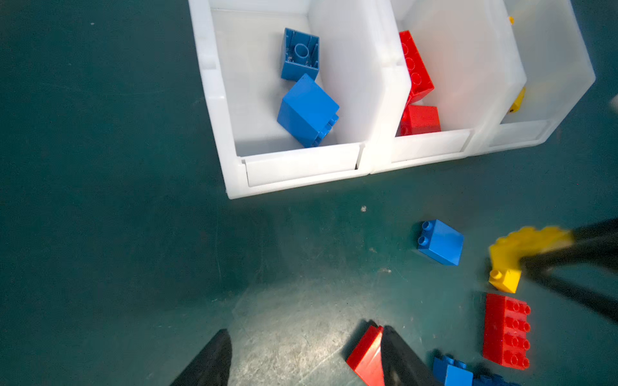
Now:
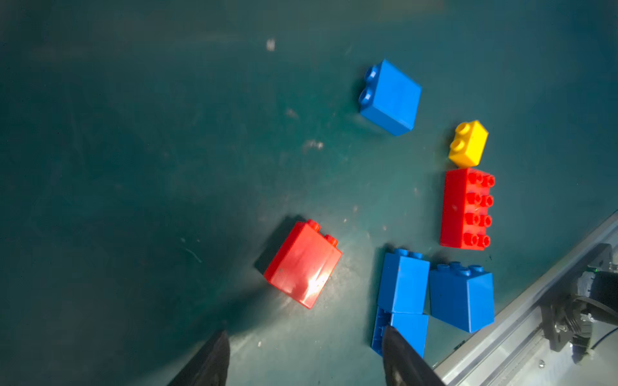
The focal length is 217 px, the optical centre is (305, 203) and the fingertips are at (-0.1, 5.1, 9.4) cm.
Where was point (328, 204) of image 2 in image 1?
[393, 313]
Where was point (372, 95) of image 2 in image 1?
[428, 241]
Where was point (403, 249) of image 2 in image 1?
[449, 358]
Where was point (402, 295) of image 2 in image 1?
out of view
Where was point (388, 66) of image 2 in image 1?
[439, 223]
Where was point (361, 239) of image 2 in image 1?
[415, 342]
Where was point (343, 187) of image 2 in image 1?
[404, 301]
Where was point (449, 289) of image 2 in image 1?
out of view
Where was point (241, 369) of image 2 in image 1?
out of view
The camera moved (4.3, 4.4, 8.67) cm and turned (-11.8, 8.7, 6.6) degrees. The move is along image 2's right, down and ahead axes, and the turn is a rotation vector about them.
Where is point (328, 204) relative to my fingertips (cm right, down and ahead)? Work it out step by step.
Same point in image 1: (393, 313)
Lens distortion: small, but non-square pixels can throw off triangulation
Depth by eye ≈ 14.7 cm
Right of the camera = (x - centre x) * depth / focal length = (328 - 305) * 14.7 / 217 = 1.6 cm
Down from the camera = (y - centre y) * depth / focal length = (204 - 203) * 14.7 / 217 = 0.1 cm
Offset = (right, down, depth) - fingertips = (1.6, 0.1, 14.7) - (-0.1, 5.1, 9.4) = (1.7, -5.0, 5.3) cm
Would the fingertips close on that exact spot? no
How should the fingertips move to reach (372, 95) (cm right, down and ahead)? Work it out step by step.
Same point in image 1: (428, 241)
Lens distortion: small, but non-square pixels can throw off triangulation
Depth by eye ≈ 14.4 cm
Right of the camera ≈ 4.4 cm
Down from the camera ≈ -6.8 cm
Offset = (right, down, depth) - fingertips = (4.4, -6.8, 14.4) - (-0.1, 5.1, 9.4) = (4.5, -11.9, 5.0) cm
Would the fingertips close on that exact spot? no
